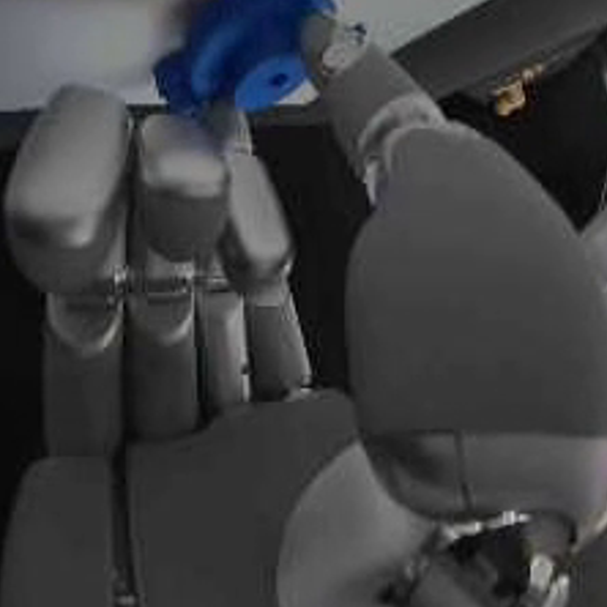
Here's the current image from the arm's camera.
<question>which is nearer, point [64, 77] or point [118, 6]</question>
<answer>point [118, 6]</answer>
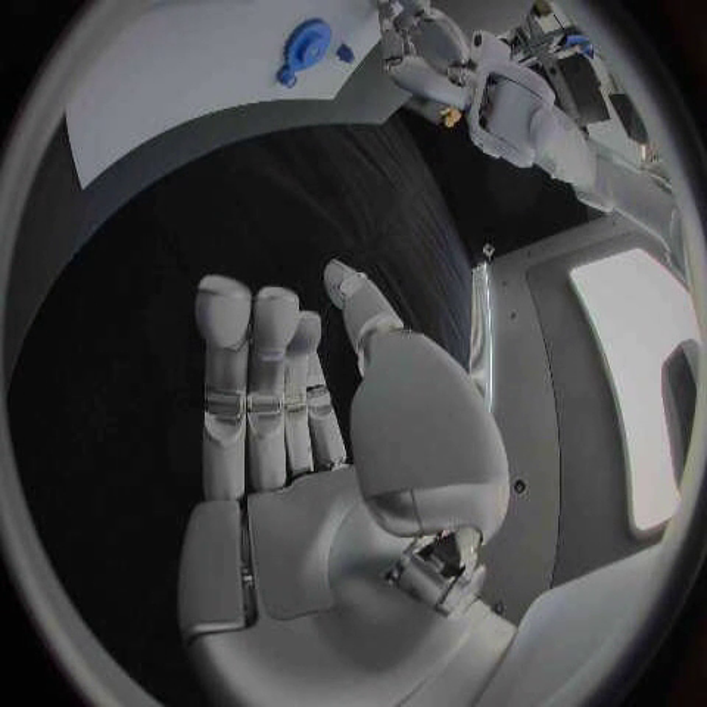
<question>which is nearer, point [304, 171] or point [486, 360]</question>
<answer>point [304, 171]</answer>
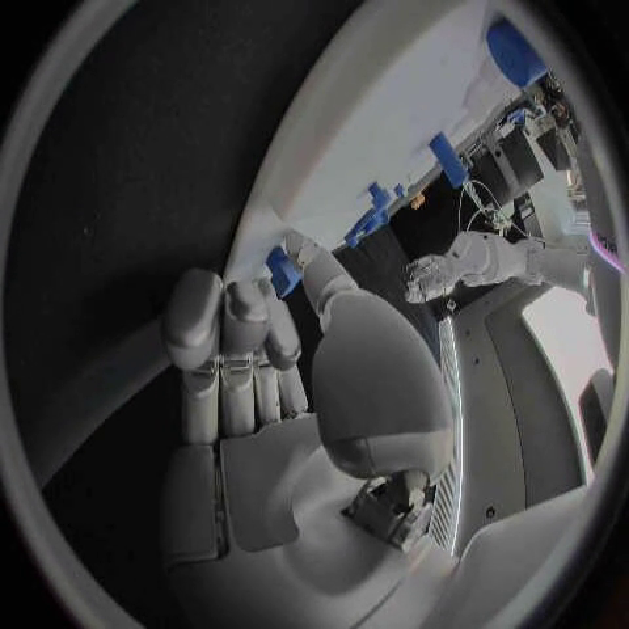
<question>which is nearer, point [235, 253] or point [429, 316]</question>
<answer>point [235, 253]</answer>
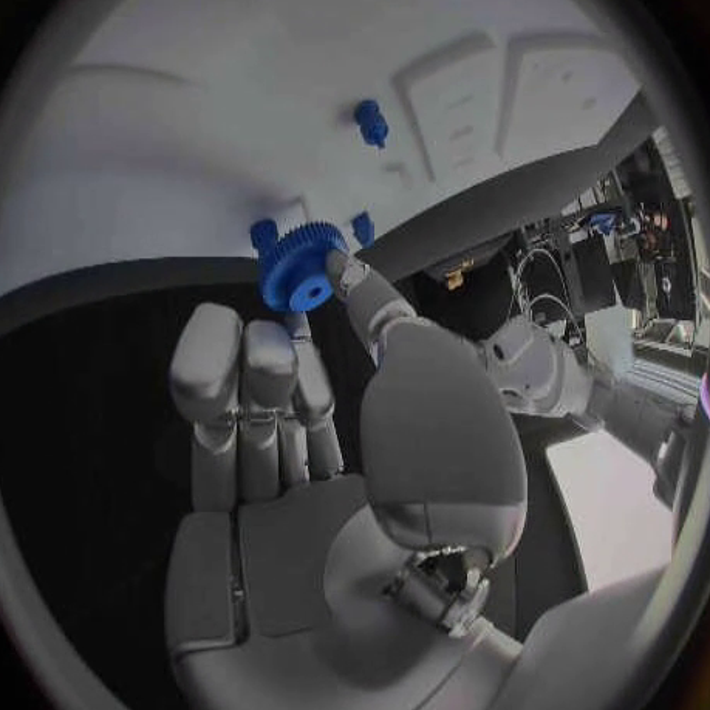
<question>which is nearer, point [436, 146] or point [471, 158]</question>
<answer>point [436, 146]</answer>
